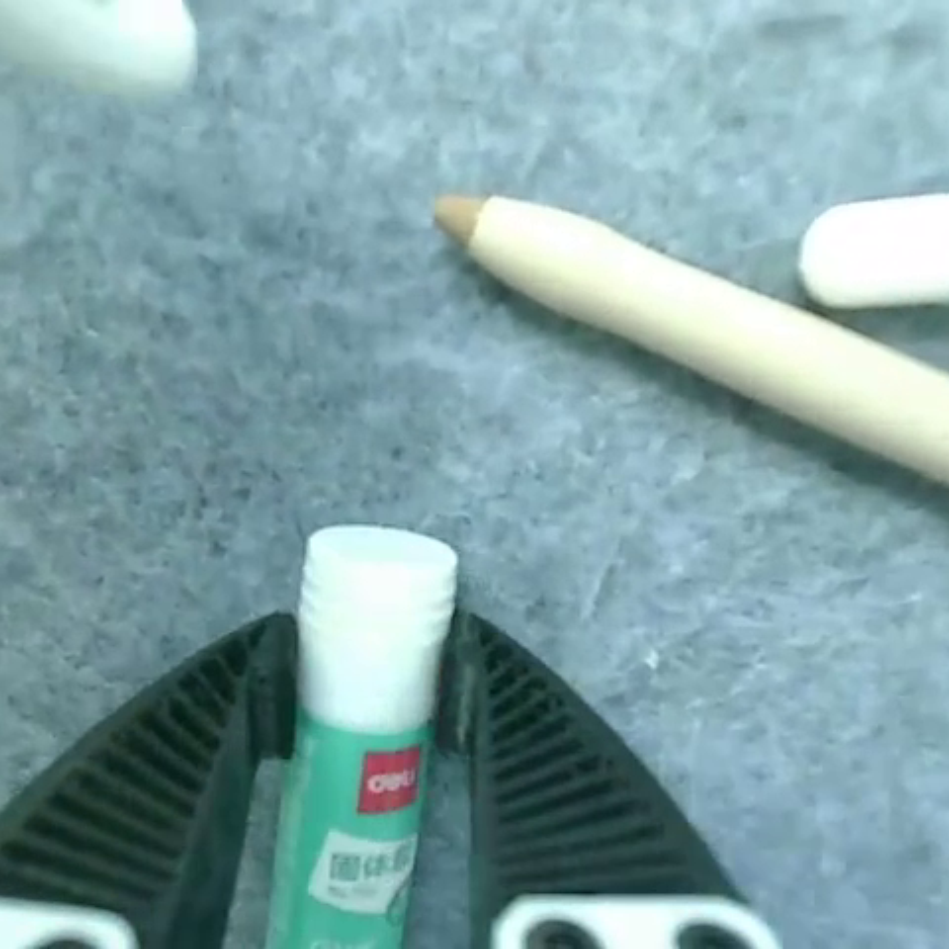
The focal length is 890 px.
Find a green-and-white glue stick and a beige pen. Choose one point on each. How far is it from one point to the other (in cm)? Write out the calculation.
Green-and-white glue stick: at (370, 692), depth ~ 10.9 cm
Beige pen: at (696, 327), depth ~ 10.1 cm
Difference across the image ~ 5.7 cm
Depth difference = 10.9 - 10.1 = 0.8 cm
Total distance = sqrt(difference across the image**2 + depth difference**2) = sqrt(5.7**2 + 0.8**2) = 5.8 cm
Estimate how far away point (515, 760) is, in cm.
9.7
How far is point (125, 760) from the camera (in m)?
0.095
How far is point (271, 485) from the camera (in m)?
0.125
